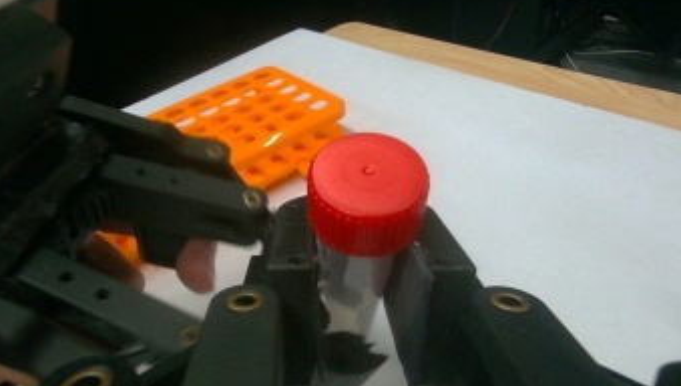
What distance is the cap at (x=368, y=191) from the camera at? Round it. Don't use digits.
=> seven centimetres
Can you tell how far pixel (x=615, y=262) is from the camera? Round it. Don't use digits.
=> twenty-seven centimetres
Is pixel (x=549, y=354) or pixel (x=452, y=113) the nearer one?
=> pixel (x=549, y=354)
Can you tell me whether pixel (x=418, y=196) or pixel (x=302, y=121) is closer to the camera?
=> pixel (x=418, y=196)
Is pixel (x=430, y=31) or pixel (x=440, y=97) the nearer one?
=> pixel (x=440, y=97)
